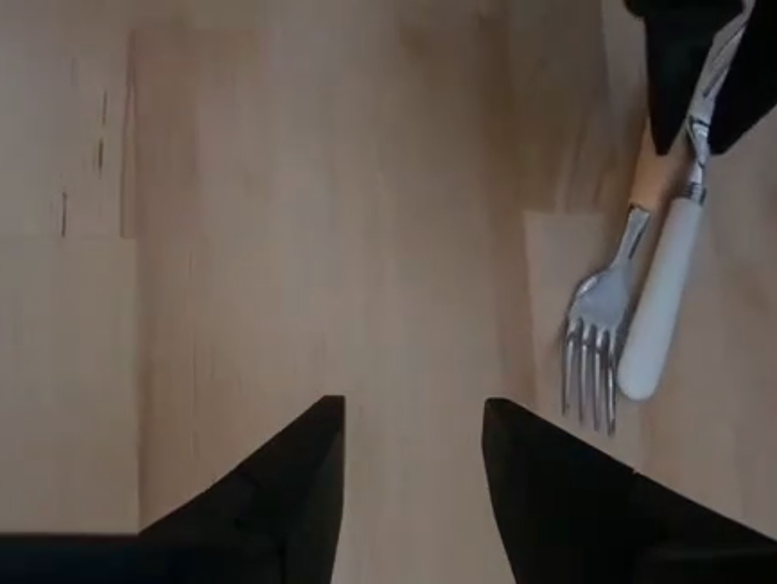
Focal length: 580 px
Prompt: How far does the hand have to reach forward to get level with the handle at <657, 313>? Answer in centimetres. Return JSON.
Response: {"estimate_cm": 11.9}

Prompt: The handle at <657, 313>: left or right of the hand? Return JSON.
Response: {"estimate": "right"}

